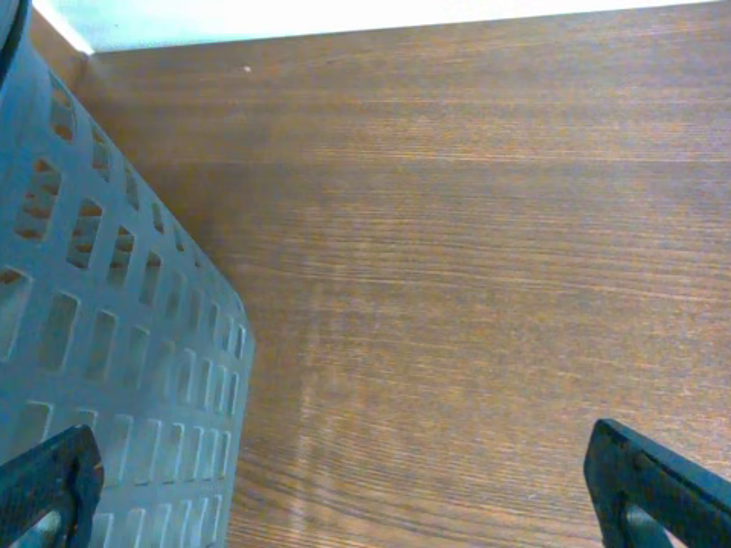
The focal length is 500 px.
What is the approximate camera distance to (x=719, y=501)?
0.224 ft

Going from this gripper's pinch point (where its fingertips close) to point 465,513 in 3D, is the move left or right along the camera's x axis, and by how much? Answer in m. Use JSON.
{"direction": "right", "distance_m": 0.066}

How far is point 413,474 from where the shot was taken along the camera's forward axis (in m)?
0.322

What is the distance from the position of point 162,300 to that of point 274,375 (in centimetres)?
15.6

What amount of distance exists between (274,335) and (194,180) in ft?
0.582

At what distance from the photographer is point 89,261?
0.171 m

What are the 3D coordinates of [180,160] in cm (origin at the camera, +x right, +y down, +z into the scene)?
(-17.7, -10.8, 46.6)

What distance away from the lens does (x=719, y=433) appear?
294 mm

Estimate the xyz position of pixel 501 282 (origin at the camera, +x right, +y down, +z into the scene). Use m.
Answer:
(0.097, 0.006, 0.356)

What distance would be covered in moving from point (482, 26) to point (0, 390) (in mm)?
450

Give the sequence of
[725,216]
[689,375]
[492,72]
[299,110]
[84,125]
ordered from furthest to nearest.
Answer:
[299,110] > [492,72] > [725,216] > [689,375] > [84,125]

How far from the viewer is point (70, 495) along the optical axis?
0.273 feet

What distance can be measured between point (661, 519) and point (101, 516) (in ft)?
0.611

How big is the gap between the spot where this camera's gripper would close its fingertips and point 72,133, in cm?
13.9

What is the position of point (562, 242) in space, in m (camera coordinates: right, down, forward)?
(0.140, -0.022, 0.356)

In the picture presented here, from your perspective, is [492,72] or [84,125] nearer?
[84,125]

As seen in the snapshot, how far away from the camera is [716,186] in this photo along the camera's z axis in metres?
0.347

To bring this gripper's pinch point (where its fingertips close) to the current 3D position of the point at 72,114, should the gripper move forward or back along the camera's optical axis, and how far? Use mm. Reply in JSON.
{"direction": "forward", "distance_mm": 65}

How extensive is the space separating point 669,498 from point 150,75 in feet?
1.904

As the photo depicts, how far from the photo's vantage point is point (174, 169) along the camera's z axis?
0.463 metres

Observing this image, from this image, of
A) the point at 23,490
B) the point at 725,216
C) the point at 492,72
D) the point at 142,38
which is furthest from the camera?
the point at 142,38

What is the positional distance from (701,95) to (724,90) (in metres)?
0.015

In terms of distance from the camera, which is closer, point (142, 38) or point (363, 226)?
point (363, 226)

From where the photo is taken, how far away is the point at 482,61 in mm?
429

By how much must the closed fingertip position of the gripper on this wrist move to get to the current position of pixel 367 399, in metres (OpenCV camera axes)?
(0.006, 0.054, 0.250)

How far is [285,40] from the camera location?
49.3 centimetres

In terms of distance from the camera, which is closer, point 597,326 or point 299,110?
point 597,326
